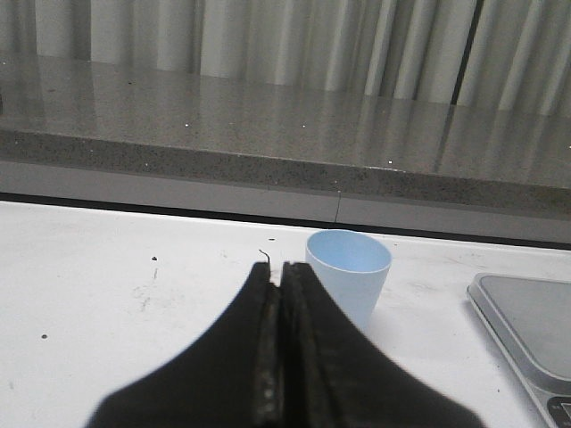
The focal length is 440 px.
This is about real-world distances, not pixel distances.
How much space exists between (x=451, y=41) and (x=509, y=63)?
17.4 centimetres

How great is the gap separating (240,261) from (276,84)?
0.733m

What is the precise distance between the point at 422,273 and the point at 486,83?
0.866m

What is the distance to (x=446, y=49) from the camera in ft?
3.762

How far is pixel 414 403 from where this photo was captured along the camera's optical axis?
6.2 cm

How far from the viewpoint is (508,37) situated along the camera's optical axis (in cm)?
115.0

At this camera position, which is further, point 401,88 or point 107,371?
point 401,88

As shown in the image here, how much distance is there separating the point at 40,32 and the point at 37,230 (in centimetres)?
76.6

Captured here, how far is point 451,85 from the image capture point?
1.179m

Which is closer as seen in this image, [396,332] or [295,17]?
[396,332]

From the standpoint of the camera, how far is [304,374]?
3.13 inches

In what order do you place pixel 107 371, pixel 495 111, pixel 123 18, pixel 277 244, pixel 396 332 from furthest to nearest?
pixel 495 111
pixel 123 18
pixel 277 244
pixel 396 332
pixel 107 371

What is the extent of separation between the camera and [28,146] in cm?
55.1

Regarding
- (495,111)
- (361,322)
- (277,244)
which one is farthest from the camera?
(495,111)

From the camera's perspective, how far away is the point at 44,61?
3.351ft

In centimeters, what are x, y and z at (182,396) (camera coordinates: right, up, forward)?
(-1.4, -2.8, 6.0)

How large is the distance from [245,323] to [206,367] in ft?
0.061

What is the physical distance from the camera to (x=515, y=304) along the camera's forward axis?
0.417 metres

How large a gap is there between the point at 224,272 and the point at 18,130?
0.317 meters

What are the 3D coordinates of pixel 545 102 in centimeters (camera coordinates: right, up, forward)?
(70.9, 25.2, 120.6)

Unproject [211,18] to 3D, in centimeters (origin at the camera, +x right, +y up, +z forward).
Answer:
(-18.5, 43.8, 109.6)

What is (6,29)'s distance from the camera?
1.097 metres

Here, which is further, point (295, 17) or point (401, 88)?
point (401, 88)
